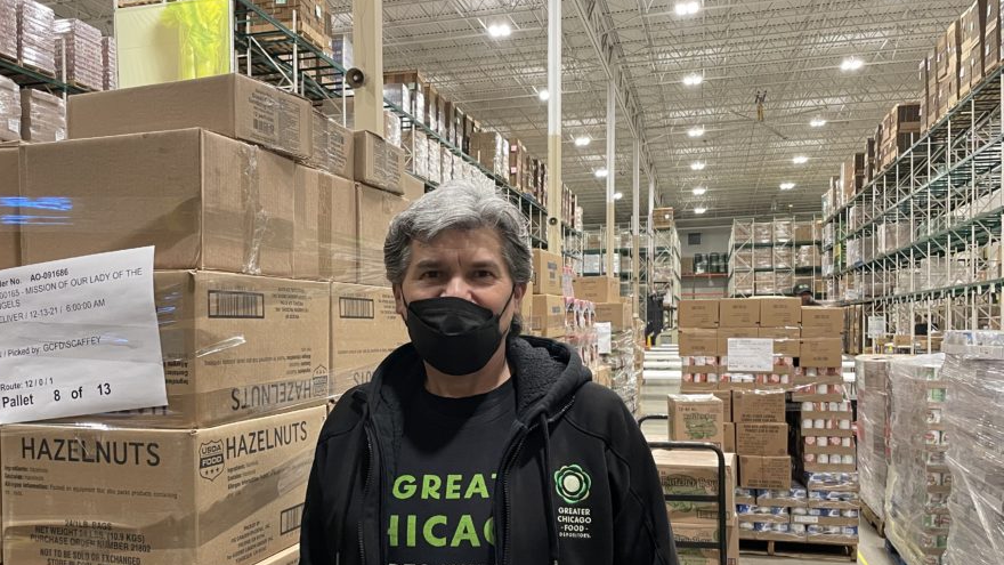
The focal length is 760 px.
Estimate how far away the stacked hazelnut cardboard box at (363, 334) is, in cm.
223.2
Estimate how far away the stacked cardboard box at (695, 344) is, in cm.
700.4
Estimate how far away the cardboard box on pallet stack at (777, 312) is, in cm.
676.2
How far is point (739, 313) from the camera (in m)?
6.94
